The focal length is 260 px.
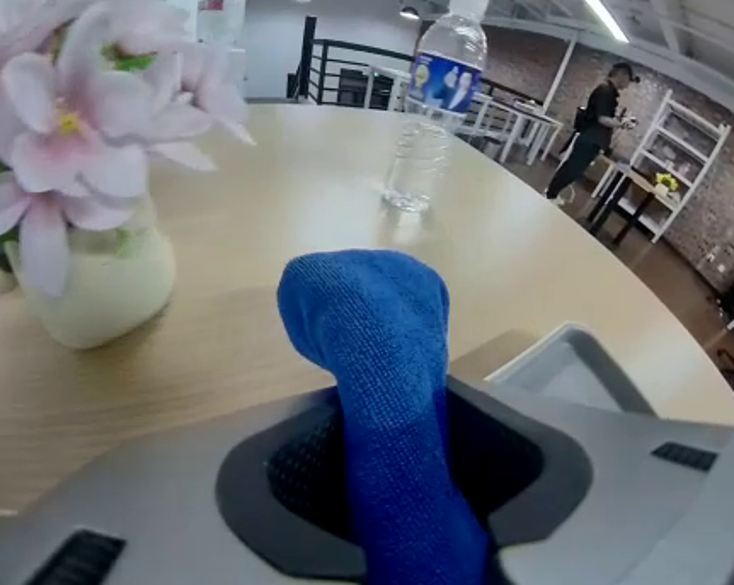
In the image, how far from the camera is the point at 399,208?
0.916 feet

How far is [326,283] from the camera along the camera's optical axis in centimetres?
10.4

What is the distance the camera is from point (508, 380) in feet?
0.47

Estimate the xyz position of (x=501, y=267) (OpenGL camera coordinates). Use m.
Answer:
(0.137, 0.023, -0.241)

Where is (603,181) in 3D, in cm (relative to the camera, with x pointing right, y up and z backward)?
(370.5, 166.0, -280.4)

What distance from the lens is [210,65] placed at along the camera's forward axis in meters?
0.10

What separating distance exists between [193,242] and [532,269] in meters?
0.34

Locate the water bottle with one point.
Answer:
(426, 106)

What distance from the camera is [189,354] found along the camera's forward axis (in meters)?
0.14

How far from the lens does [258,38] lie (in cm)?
302.2

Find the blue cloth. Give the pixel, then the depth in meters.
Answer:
(392, 403), 0.085 meters

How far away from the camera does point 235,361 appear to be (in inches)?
5.84

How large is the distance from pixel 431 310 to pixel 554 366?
12.3 centimetres

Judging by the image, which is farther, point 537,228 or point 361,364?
point 537,228

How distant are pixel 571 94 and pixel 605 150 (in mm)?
3020

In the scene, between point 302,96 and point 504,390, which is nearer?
point 504,390

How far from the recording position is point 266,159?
0.32 metres

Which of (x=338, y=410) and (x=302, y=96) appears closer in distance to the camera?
(x=338, y=410)

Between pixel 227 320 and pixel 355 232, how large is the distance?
137 mm
